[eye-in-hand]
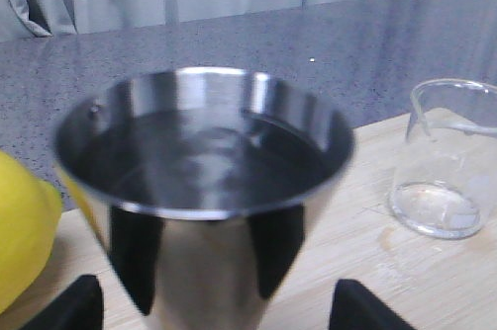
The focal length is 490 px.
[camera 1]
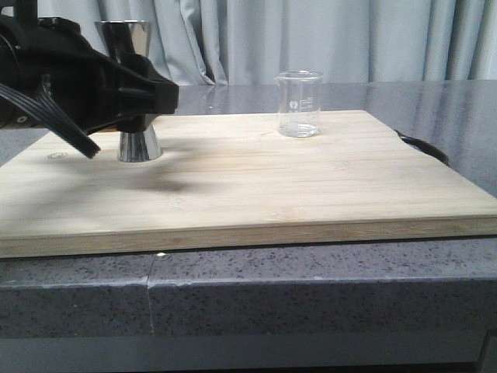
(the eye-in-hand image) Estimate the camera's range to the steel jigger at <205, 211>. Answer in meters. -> 0.060 m.
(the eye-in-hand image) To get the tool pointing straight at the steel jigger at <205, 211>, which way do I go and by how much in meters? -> Left: 0.002 m / up: 0.046 m.
